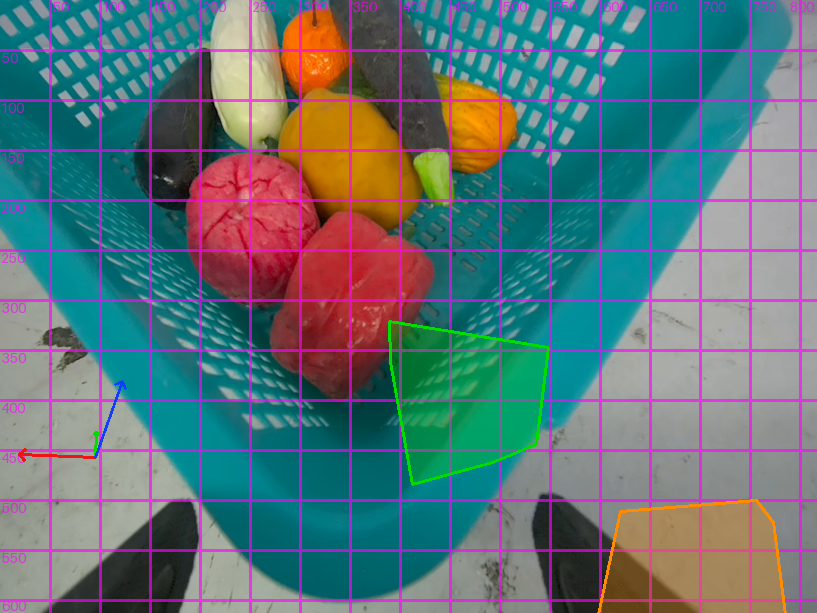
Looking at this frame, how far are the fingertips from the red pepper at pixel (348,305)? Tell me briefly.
Distance is 7.2 centimeters.
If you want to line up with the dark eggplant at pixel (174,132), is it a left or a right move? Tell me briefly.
Left for the dark eggplant at pixel (174,132).
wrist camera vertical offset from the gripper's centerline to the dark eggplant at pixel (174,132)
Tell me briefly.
About 7.9 centimeters up.
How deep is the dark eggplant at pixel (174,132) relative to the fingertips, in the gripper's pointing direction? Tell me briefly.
17.8 centimeters or so.
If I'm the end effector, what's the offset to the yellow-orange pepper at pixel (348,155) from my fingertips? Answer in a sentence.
Go 0.4 centimeters to the left, 7.1 centimeters up and 13.4 centimeters forward.
